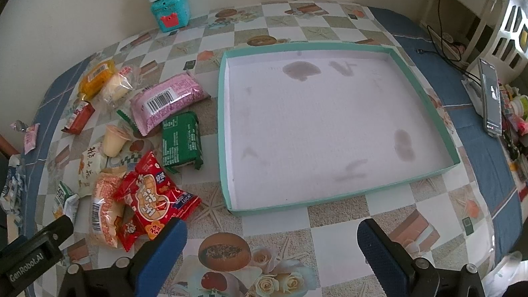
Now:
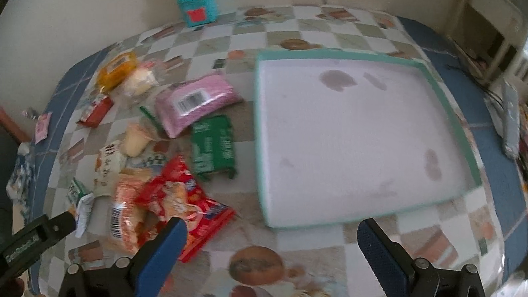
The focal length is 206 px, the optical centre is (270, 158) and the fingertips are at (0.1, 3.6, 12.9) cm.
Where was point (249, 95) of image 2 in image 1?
[215, 91]
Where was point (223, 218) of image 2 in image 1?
[190, 206]
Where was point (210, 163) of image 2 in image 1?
[176, 155]
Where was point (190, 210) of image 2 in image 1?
[159, 199]
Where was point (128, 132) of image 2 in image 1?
[106, 134]
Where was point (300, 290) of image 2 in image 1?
[267, 275]
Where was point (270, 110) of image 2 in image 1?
[234, 104]
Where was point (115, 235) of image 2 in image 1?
[95, 229]
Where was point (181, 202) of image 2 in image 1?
[151, 192]
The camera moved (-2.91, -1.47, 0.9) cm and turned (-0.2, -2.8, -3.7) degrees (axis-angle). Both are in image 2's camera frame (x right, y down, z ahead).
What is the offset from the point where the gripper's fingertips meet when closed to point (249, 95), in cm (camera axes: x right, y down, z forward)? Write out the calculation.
In image 1: (215, 91)
Lens distortion: too large to triangulate
Depth by eye ≈ 27.3 cm
Right of the camera ≈ -2.9 cm
Down from the camera ≈ -8.7 cm
Offset = (right, down, depth) − fingertips = (-2.9, -8.7, 27.3) − (0.1, 3.6, 12.9) = (-3.0, -12.3, 14.4) cm
Is that point where the fingertips would close? no
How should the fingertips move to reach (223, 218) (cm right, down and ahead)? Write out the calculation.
In image 1: (190, 206)
Lens distortion: too large to triangulate
Depth by eye ≈ 18.8 cm
Right of the camera ≈ -4.5 cm
Down from the camera ≈ 5.7 cm
Offset = (right, down, depth) − fingertips = (-4.5, 5.7, 18.8) − (0.1, 3.6, 12.9) = (-4.6, 2.1, 5.9) cm
Is that point where the fingertips would close? no
